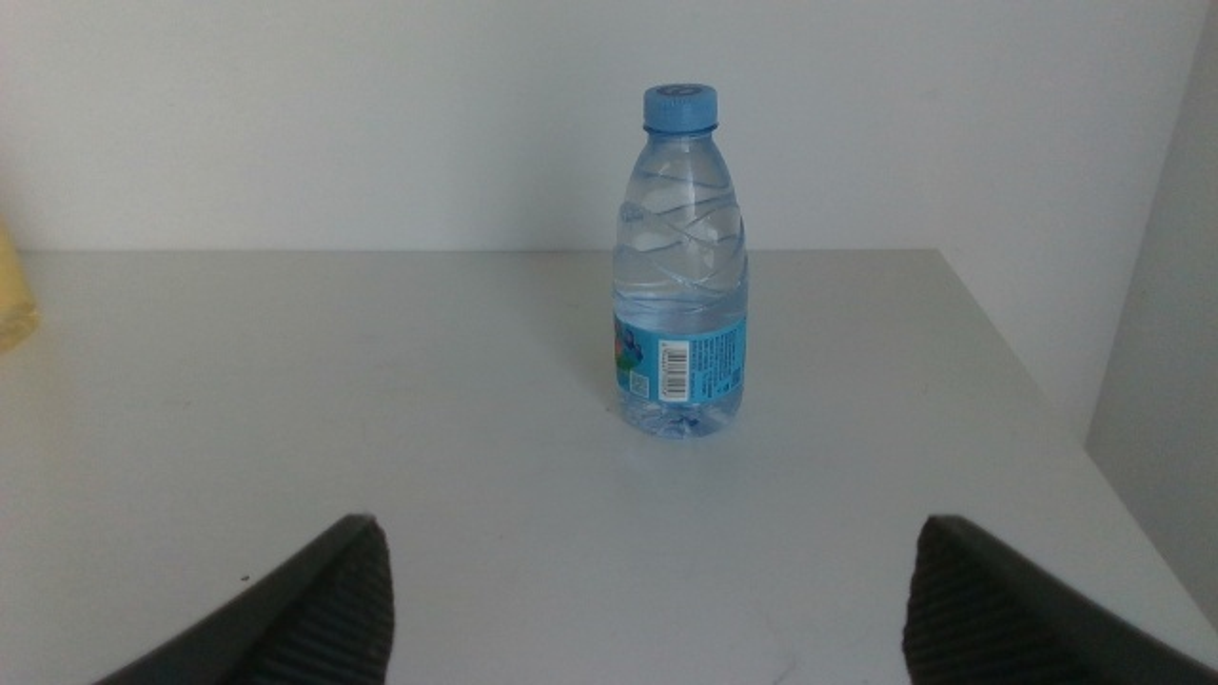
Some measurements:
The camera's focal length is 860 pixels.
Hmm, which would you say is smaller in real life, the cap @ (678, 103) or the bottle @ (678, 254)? cap
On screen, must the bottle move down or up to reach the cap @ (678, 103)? up
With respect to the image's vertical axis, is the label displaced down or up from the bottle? down
